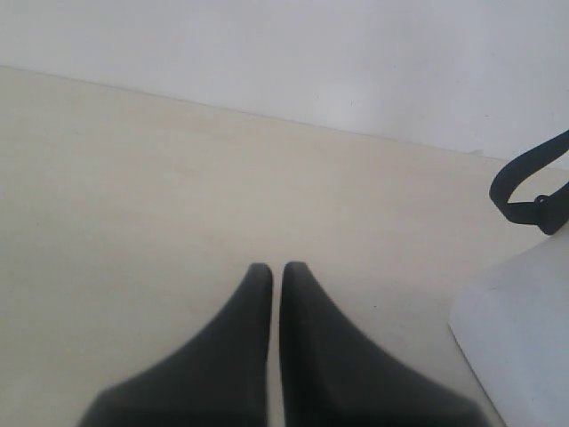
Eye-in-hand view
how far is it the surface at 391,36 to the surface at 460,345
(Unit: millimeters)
Around 439 mm, point to point.

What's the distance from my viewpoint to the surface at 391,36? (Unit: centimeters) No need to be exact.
Close to 64 cm.

